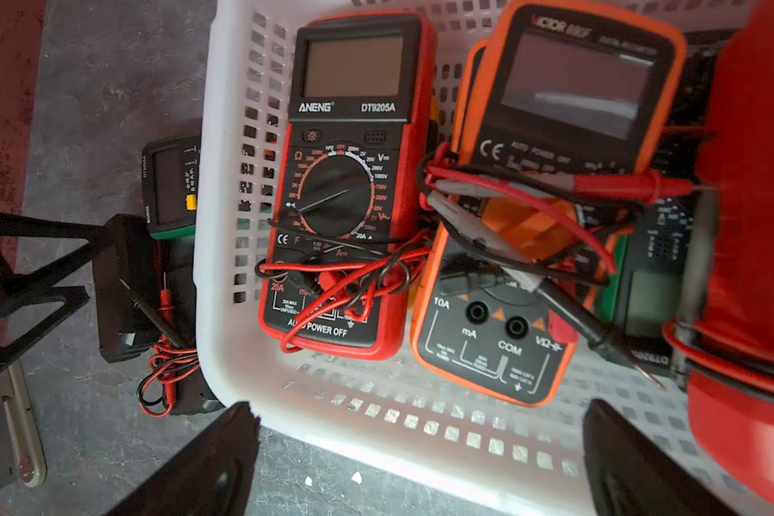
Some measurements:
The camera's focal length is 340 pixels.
If the gripper needs to reach the orange multimeter seen at (564, 116), does it go right or left from the camera's viewpoint? Answer in JSON.
=> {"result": "right"}
To slide the large red multimeter seen at (773, 195) to the horizontal centre of the photo, which way should it move, right or left? Answer in JSON.
=> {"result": "left"}
To swap the large red multimeter seen at (773, 195) and the orange multimeter seen at (564, 116), which way should someone at the camera slide the orange multimeter seen at (564, 116), right or left? Answer in JSON.
=> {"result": "right"}
